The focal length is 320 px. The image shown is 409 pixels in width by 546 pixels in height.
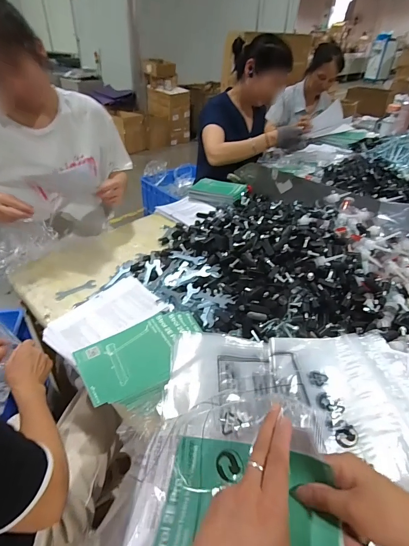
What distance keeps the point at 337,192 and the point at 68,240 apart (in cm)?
81.0

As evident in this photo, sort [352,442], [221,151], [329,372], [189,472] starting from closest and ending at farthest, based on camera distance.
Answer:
[189,472] → [352,442] → [329,372] → [221,151]

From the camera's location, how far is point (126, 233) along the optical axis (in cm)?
100.0

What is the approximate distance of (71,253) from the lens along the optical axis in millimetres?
905

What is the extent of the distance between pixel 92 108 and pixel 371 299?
980 millimetres

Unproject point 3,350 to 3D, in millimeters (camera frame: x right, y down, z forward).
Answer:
(-399, 153, 644)

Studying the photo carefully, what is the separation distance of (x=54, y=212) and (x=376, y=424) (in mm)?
1009

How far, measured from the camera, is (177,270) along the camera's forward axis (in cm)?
77.9

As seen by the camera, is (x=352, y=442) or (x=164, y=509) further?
(x=352, y=442)

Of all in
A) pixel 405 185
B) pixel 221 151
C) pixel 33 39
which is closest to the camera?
pixel 33 39

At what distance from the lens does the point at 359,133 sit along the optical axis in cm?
172.5

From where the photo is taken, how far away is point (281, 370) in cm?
54.4

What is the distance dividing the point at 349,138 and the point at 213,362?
1.650 meters

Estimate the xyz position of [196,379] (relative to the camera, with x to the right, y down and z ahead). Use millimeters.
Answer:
(-13, 172, 527)

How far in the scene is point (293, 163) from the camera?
1342mm

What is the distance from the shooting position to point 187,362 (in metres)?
0.545

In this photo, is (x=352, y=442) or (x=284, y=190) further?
(x=284, y=190)

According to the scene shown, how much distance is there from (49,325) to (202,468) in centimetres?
46.9

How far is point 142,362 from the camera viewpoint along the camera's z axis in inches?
21.76

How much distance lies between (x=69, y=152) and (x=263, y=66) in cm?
84.1

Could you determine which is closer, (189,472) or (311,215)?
(189,472)

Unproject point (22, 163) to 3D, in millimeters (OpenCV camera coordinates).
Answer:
(-512, -307, 911)

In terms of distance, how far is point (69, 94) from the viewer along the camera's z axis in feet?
3.284
